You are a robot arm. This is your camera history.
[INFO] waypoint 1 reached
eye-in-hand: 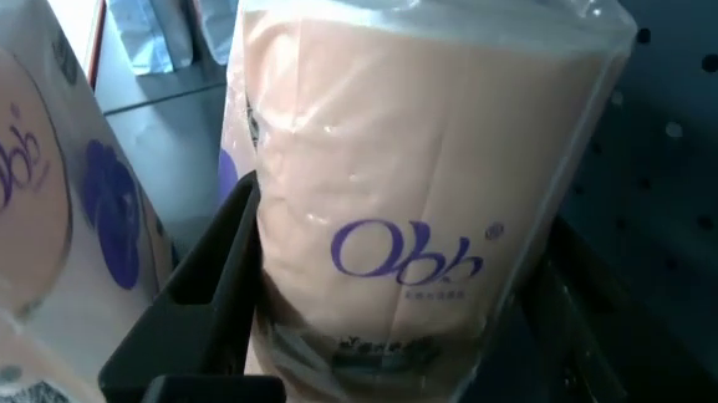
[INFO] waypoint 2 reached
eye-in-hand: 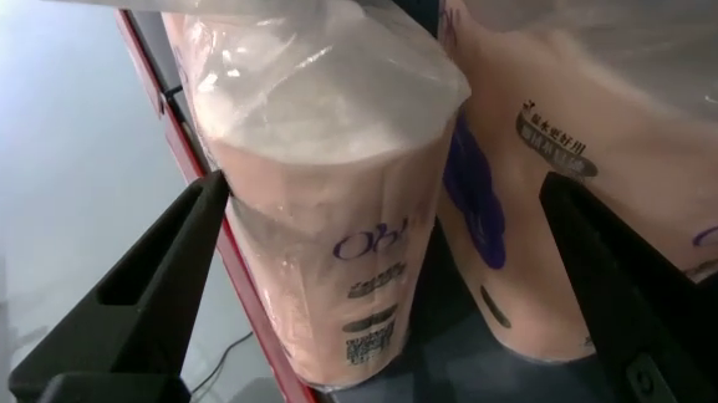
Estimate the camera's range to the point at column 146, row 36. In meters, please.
around 0.477 m
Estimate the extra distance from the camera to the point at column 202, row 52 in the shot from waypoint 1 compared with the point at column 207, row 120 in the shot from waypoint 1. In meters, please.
around 0.115 m
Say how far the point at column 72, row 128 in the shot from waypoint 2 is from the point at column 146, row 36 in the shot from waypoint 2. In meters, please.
around 1.560 m
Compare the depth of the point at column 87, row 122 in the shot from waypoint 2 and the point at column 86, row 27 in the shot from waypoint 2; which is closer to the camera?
the point at column 87, row 122 in the shot from waypoint 2
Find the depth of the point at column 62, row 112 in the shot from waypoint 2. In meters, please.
around 1.753 m
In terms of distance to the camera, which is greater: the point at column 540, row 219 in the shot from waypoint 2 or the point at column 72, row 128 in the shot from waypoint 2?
the point at column 72, row 128 in the shot from waypoint 2
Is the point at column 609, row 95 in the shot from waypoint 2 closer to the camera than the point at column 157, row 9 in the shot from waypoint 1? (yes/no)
yes
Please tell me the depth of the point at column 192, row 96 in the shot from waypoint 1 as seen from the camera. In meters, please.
around 0.435 m
